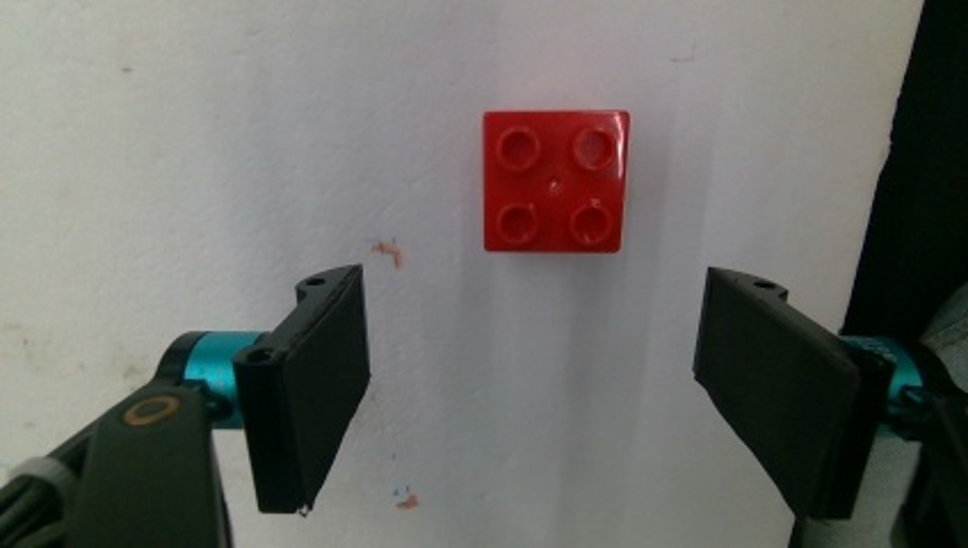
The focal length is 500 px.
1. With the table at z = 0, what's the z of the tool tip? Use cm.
4.6 centimetres
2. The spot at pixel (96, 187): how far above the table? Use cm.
0.0 centimetres
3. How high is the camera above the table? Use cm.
15.3 centimetres
